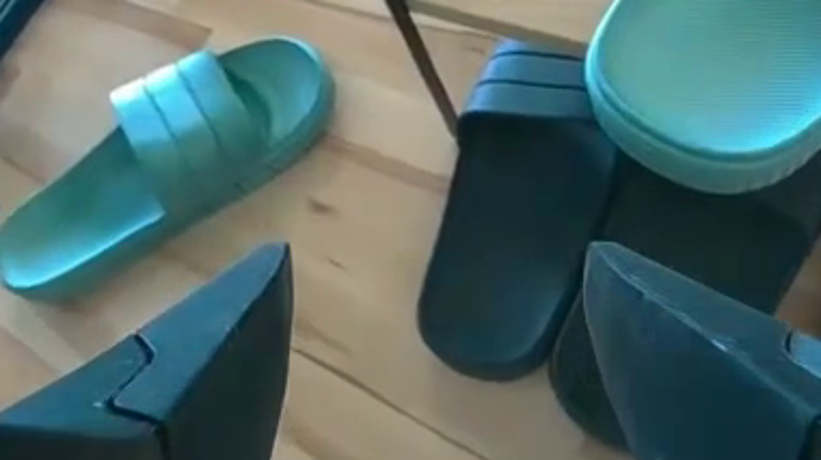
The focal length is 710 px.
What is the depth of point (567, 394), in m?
0.331
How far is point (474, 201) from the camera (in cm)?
38.6
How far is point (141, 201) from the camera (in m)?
0.486
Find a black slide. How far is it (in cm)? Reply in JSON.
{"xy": [539, 156], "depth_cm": 37.8}
